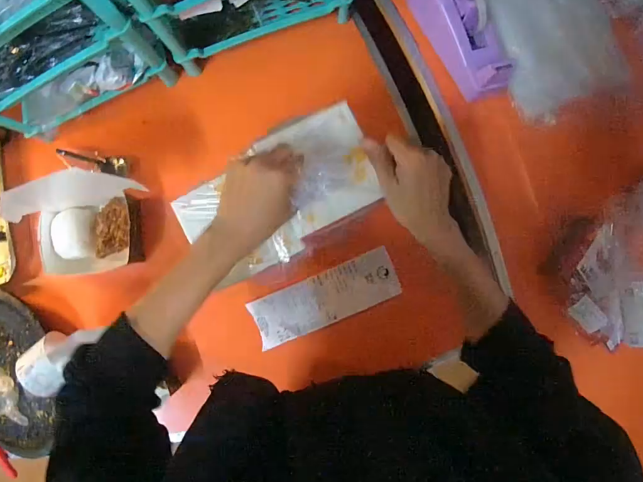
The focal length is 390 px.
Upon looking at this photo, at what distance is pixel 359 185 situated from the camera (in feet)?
1.32

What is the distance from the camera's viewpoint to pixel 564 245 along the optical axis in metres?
0.47

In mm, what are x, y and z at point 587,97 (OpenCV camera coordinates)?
(429, -222, 474)

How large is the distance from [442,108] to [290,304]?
0.37m

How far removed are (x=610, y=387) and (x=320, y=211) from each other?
50.8 cm

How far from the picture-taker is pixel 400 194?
36.2 centimetres

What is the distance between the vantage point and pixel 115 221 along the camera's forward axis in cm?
55.6

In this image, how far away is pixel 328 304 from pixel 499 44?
46.6 cm

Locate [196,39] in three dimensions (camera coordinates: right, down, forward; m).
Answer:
(-0.201, -0.342, 0.562)

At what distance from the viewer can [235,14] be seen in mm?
574

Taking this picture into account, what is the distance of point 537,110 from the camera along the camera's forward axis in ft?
1.61

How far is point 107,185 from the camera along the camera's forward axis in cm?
56.8

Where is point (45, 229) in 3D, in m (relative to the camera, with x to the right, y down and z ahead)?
(-0.472, -0.022, 0.542)

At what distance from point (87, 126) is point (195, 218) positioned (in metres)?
0.41

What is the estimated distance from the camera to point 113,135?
0.60m

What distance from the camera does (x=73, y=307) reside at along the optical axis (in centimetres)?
54.9

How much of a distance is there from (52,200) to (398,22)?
2.088 ft
